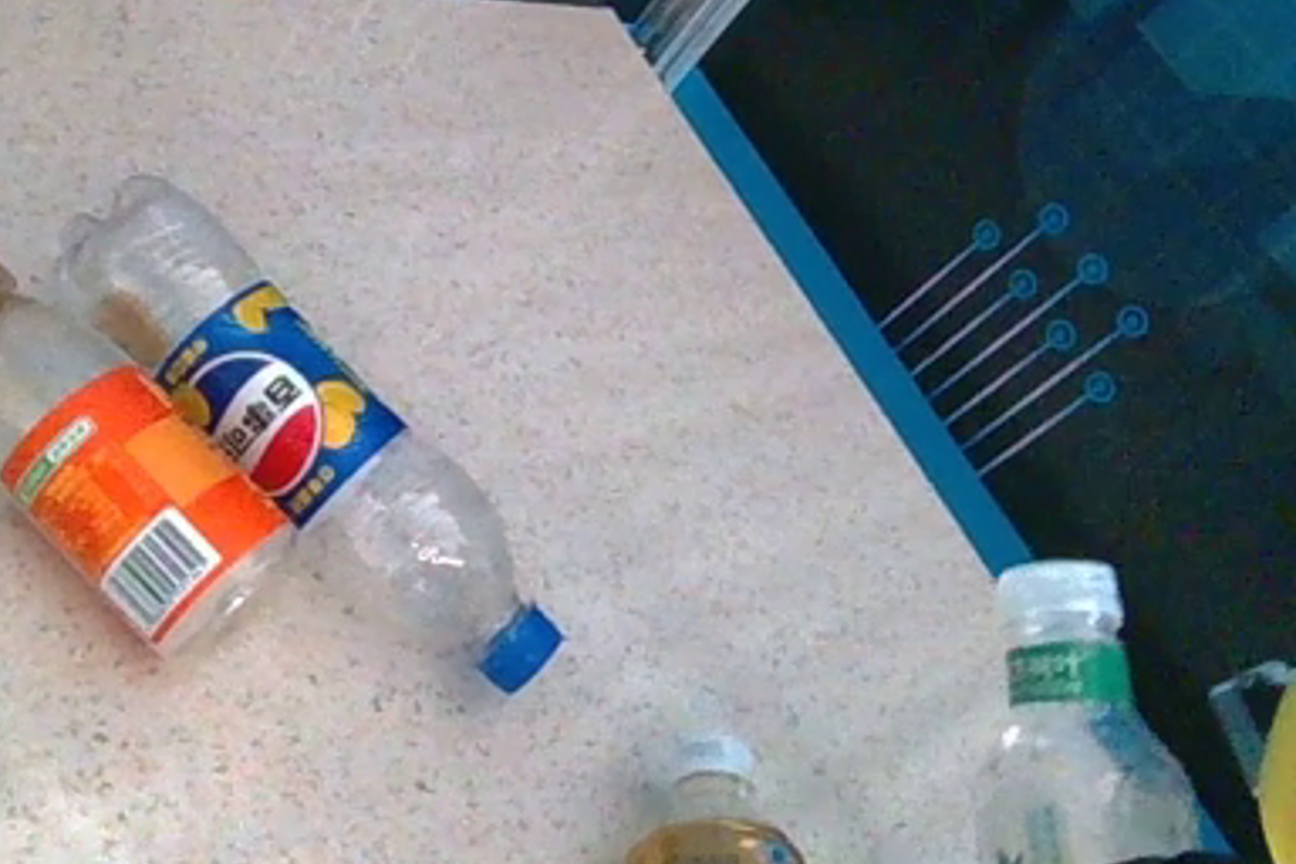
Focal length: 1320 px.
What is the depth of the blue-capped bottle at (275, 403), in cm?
47.1
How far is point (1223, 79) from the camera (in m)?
0.689
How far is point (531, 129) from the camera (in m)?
0.755
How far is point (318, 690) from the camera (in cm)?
46.1
